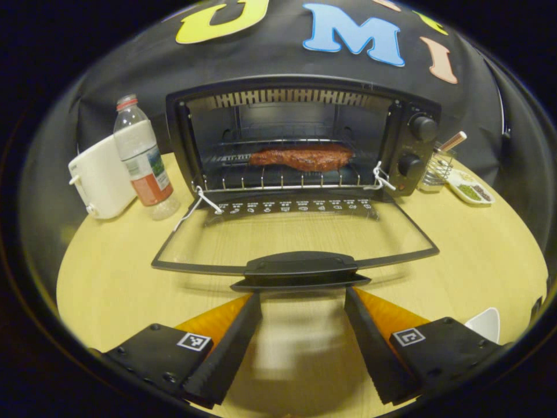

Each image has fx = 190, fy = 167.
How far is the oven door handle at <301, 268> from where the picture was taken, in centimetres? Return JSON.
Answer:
{"value_cm": 14.0}
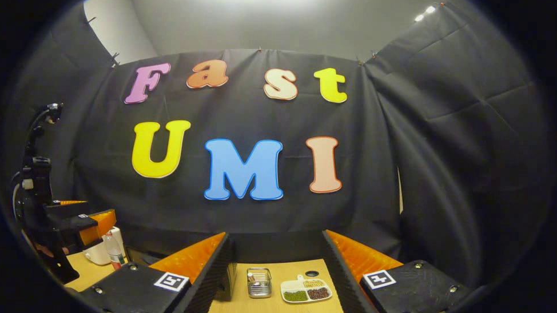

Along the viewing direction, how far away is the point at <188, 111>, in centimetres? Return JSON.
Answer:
{"value_cm": 84.2}
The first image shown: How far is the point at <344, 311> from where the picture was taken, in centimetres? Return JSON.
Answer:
{"value_cm": 15.0}
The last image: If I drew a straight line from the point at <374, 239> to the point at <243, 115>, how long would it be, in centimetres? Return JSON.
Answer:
{"value_cm": 95.6}
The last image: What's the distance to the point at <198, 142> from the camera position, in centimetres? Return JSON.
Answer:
{"value_cm": 80.7}
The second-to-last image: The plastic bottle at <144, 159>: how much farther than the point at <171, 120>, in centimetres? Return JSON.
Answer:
{"value_cm": 3.2}
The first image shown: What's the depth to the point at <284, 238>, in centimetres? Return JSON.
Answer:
{"value_cm": 23.3}
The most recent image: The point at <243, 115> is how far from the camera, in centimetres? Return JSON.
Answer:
{"value_cm": 86.0}
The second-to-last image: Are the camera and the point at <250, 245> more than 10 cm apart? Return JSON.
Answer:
{"value": true}
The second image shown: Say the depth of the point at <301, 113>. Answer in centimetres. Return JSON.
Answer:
{"value_cm": 89.5}
